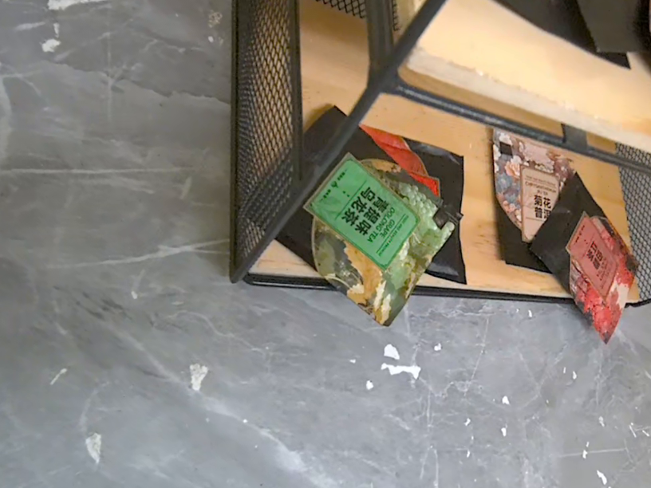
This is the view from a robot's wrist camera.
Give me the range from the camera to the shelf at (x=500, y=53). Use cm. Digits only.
14.5
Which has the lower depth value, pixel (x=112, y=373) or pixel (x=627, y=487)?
pixel (x=112, y=373)
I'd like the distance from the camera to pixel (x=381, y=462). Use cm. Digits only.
26.9
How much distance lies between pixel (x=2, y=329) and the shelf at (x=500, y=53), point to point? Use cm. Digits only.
20.6
